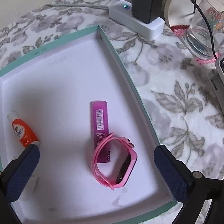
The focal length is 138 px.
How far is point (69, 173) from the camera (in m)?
0.167
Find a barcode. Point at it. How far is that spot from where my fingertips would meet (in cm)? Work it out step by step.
Where the fingertips would meet: at (96, 142), depth ≈ 12.9 cm
Barcode: at (99, 123), depth ≈ 17.2 cm
Ahead = object depth - fingertip depth = 17.2 - 12.9 = 4.3 cm
Right of the fingertips ≈ 0.4 cm
Down from the fingertips ≈ -1.2 cm
Total distance = sqrt(ahead^2 + right^2 + down^2) = sqrt(4.3^2 + 0.4^2 + (-1.2)^2) = 4.5 cm
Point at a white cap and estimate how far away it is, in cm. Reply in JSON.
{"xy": [12, 116], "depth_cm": 19.3}
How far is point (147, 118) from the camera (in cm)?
15.4
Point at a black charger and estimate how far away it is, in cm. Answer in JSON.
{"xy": [147, 4], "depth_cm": 16.3}
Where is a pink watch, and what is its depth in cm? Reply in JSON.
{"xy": [115, 164], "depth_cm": 16.2}
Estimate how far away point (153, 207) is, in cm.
12.8
